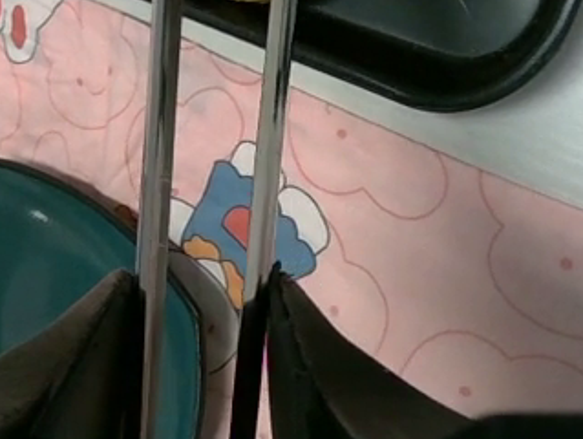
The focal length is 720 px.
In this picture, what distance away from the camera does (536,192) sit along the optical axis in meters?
0.235

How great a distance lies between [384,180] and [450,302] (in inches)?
1.93

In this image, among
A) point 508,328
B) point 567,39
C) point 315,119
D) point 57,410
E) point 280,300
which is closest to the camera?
point 57,410

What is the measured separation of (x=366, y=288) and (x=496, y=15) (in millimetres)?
106

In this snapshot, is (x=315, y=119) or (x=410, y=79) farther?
(x=315, y=119)

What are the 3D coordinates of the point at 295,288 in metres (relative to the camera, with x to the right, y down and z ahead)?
(0.000, 0.013, 0.133)

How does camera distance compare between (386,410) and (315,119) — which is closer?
(386,410)

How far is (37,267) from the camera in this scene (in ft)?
1.173

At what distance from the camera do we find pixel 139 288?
0.144 meters

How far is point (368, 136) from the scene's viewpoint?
263mm

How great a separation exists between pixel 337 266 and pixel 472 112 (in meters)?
0.078

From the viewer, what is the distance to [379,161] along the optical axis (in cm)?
26.3

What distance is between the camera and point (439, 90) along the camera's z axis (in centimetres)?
22.8

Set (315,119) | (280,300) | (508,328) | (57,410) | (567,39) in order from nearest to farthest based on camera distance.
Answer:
(57,410) → (280,300) → (567,39) → (508,328) → (315,119)

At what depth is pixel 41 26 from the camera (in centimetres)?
35.0

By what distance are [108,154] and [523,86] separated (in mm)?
193

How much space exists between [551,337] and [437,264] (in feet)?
0.142

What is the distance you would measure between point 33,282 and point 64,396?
0.984 ft

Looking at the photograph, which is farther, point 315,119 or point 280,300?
point 315,119

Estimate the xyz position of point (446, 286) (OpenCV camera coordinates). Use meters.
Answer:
(0.054, 0.023, 0.256)

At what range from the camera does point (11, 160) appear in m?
0.380

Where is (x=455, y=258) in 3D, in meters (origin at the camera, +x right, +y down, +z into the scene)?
(0.056, 0.013, 0.253)

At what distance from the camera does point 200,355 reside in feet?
0.980
